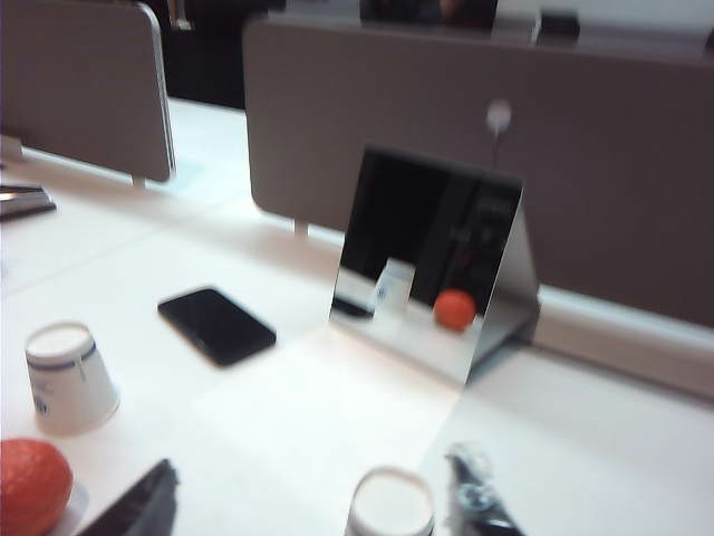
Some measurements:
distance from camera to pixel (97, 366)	47.1 cm
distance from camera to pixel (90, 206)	94.6 cm
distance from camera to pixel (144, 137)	97.1 cm
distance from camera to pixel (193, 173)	113.8 cm
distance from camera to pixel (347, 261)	62.6 cm
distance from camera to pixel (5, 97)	111.6 cm
